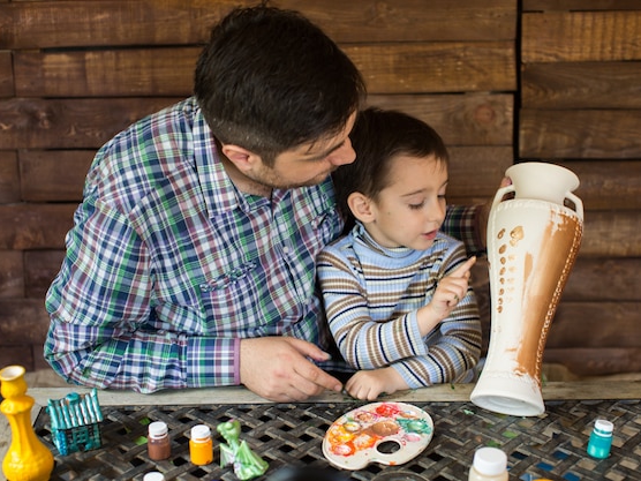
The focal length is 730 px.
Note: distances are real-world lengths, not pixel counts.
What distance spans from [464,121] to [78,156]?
3.99 feet

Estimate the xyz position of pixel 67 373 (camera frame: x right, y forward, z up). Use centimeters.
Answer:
(-50, 145, -26)

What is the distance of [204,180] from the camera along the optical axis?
147cm

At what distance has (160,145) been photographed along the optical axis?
1.48m

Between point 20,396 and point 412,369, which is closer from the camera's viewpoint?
point 20,396

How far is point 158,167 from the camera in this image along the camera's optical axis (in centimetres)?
146

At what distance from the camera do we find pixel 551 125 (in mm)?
2275

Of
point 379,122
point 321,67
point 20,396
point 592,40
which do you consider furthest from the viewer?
point 592,40

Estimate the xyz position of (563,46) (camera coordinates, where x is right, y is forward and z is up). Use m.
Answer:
(0.73, 2.21, 0.59)

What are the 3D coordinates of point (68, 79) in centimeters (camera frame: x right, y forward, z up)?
(-77, 227, 50)

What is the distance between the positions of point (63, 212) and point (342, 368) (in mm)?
1189

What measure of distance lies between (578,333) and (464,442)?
1.54 metres

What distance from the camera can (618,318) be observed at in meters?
2.51

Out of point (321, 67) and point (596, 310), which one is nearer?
point (321, 67)

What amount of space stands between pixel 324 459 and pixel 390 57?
1428 mm

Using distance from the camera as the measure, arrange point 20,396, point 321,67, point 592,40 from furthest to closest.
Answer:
point 592,40, point 321,67, point 20,396

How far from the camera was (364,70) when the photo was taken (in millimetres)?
2220

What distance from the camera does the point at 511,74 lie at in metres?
2.22

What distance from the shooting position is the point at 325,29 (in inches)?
86.5

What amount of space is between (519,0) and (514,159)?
485 mm

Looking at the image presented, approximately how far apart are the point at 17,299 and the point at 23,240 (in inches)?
8.6

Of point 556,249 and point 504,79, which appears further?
point 504,79

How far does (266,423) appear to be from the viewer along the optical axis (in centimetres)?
121
